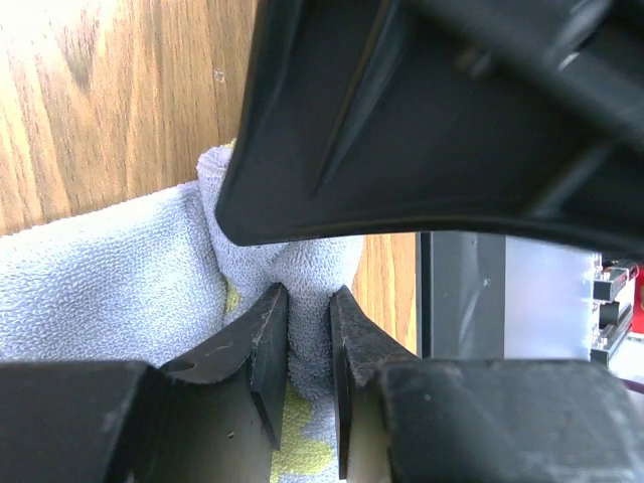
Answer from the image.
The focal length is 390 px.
Which of point [314, 131] and point [327, 352] is the camera farther from?
[1] point [314, 131] [2] point [327, 352]
2
Measure the towel @ [307, 322] to point [598, 359], straight line.
[1] 63.5 in [2] 30.1 in
2
Depth-wise, which is further back, point [598, 359] or the towel @ [307, 322]?
[1] the towel @ [307, 322] [2] point [598, 359]
2
What distance is point [33, 301] from the camera at?
[1] 2.0 in [2] 4.2 in
2
